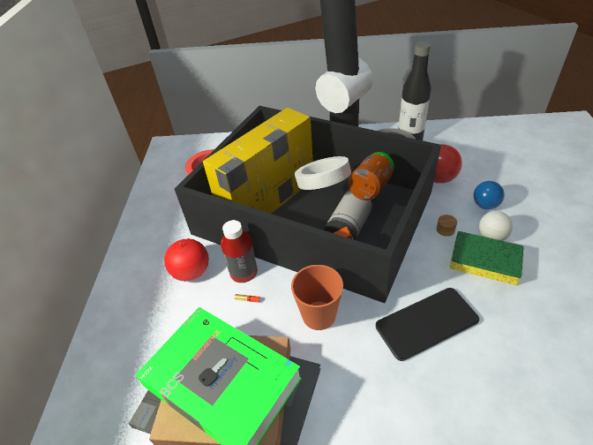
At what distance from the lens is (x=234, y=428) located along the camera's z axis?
0.507m

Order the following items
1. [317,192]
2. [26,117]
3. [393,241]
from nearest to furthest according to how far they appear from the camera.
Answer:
[393,241], [26,117], [317,192]

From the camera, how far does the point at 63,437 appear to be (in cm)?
60.2

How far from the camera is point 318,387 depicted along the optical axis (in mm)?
622

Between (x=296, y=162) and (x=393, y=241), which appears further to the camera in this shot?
(x=296, y=162)

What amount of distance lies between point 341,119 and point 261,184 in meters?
0.257

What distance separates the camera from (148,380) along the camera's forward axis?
0.557m

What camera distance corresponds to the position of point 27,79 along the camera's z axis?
2.423ft

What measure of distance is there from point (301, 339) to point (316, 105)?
0.782 m

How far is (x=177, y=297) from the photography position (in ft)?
2.466

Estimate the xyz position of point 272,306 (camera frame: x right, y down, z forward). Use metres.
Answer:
(-0.041, 0.142, 0.724)

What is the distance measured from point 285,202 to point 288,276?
19.1cm

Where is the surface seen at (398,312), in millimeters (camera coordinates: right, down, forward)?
(164, 144, 688)

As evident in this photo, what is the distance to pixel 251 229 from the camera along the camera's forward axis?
0.745 meters

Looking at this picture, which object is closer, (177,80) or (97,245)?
(97,245)

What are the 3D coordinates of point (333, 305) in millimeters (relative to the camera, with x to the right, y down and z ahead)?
(54, 123, 632)

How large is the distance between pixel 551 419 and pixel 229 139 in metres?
0.709

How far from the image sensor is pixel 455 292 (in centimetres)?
70.5

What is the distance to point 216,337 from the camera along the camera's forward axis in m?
0.593

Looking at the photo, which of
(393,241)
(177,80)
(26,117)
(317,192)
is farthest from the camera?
(177,80)

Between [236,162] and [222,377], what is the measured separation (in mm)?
356

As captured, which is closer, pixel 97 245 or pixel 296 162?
pixel 296 162

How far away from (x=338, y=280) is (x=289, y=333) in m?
0.119
